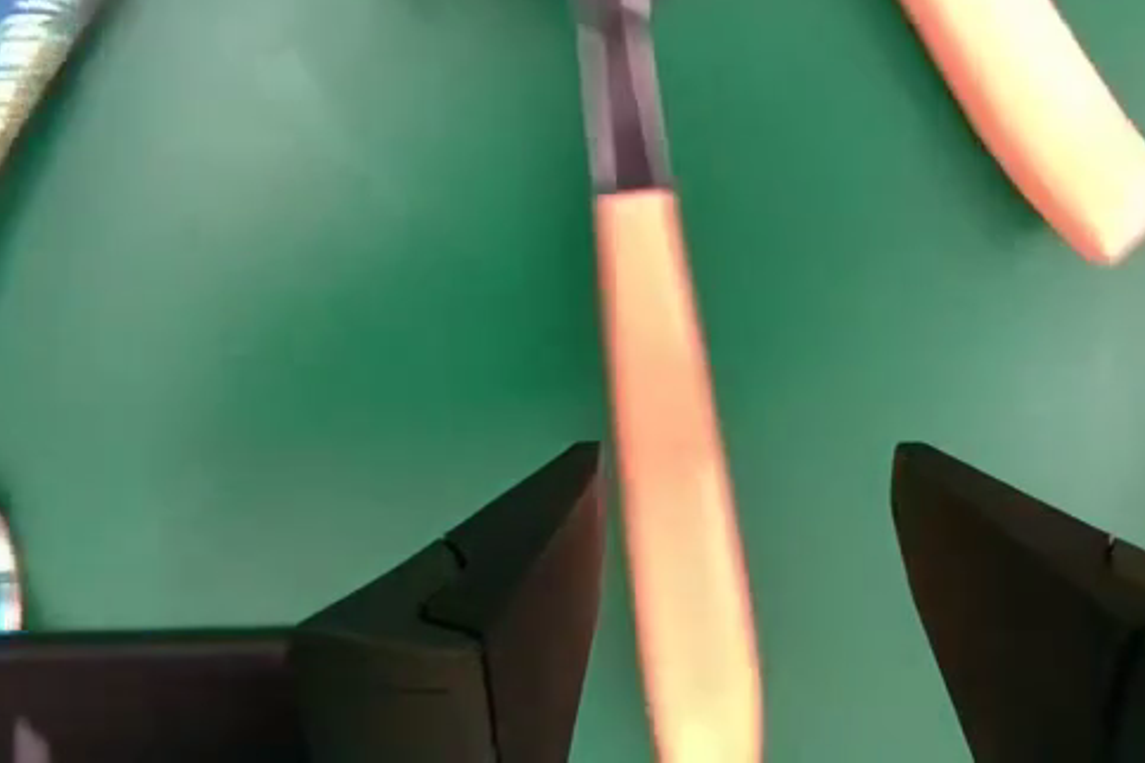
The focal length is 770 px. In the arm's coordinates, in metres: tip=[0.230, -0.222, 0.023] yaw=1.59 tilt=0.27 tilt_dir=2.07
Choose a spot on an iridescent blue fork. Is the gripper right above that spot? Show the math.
Iridescent blue fork: at (22, 77)
Where the gripper would land: (737, 460)
Offset right in the image ≈ -0.092 m
Offset up in the image ≈ 0.055 m
Image right, in the arm's axes = (cos(yaw), sin(yaw)) = (cos(1.59), sin(1.59)) = (-0.019, 1.000)
Image up, in the arm's axes = (-sin(yaw), cos(yaw)) = (-1.000, -0.019)
Move = offset right × image right + offset up × image up = -0.092 × (-0.019, 1.000) + 0.055 × (-1.000, -0.019) = (-0.053, -0.093) m
New position = tip + move = (0.230, -0.222) + (-0.053, -0.093) = (0.177, -0.315) m
Length of the move = √((-0.053)² + (-0.093)²) = 0.107 m
Lined up (within 0.02 m)? 0.107 ≥ 0.02, so no
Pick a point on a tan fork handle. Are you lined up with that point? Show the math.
Tan fork handle: at (669, 432)
Where the gripper would land: (737, 460)
Offset right in the image ≈ -0.010 m
Offset up in the image ≈ 0.005 m
Image right, in the arm's axes = (cos(yaw), sin(yaw)) = (cos(1.59), sin(1.59)) = (-0.019, 1.000)
Image up, in the arm's axes = (-sin(yaw), cos(yaw)) = (-1.000, -0.019)
Move = offset right × image right + offset up × image up = -0.010 × (-0.019, 1.000) + 0.005 × (-1.000, -0.019) = (-0.005, -0.010) m
New position = tip + move = (0.230, -0.222) + (-0.005, -0.010) = (0.225, -0.232) m
Length of the move = √((-0.005)² + (-0.010)²) = 0.011 m
Lined up (within 0.02 m)? 0.011 < 0.02, so yes
